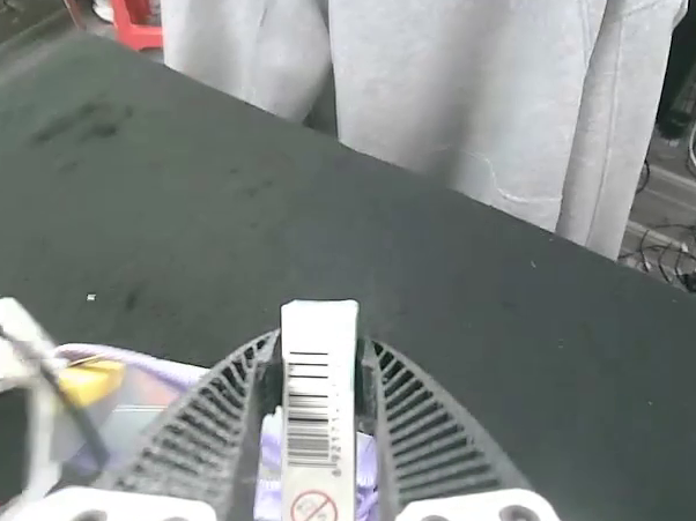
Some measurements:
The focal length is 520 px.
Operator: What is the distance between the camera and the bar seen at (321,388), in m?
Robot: It's about 0.124 meters away.
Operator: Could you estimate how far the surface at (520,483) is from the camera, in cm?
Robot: The surface at (520,483) sits about 8.2 centimeters away.
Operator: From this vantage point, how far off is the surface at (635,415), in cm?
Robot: Somewhere near 36.9 centimeters.
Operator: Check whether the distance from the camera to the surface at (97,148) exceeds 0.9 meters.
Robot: no
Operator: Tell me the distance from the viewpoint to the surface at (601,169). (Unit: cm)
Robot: The camera is 51.4 centimeters from the surface at (601,169).
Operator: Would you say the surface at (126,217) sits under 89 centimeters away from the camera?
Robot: yes
